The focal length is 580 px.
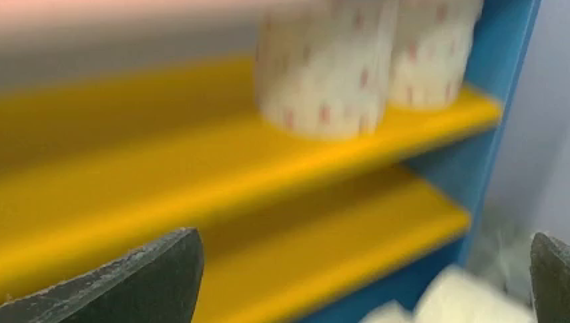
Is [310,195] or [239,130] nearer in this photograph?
[239,130]

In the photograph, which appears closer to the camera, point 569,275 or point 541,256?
point 569,275

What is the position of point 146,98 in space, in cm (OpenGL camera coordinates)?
(-10.6, 5.0, -48.2)

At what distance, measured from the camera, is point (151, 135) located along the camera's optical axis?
43.9 cm

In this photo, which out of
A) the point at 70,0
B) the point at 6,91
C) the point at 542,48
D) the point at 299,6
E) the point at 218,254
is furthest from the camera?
the point at 542,48

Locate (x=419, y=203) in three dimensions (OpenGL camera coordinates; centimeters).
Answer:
(14.8, -4.6, -61.6)

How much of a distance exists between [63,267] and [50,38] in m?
0.131

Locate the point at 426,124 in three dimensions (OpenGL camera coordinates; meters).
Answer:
(0.122, 0.032, -0.486)

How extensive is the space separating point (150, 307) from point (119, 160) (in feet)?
0.991

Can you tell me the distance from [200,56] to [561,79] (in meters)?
0.468

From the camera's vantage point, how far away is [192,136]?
0.442 m

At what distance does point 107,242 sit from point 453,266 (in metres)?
0.417

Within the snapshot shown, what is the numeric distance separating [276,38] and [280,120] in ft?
0.216

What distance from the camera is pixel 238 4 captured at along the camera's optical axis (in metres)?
0.325

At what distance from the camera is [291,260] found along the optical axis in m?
0.532

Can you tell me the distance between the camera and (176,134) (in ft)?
1.458

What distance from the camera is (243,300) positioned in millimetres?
489

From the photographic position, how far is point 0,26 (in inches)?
10.62

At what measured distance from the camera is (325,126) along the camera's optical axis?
0.451 meters

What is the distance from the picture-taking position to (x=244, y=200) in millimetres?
395

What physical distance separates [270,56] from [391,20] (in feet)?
0.312

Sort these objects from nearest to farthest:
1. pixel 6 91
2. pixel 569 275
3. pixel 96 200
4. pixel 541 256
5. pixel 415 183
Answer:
1. pixel 569 275
2. pixel 541 256
3. pixel 96 200
4. pixel 6 91
5. pixel 415 183

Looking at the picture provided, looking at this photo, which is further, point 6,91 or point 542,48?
point 542,48
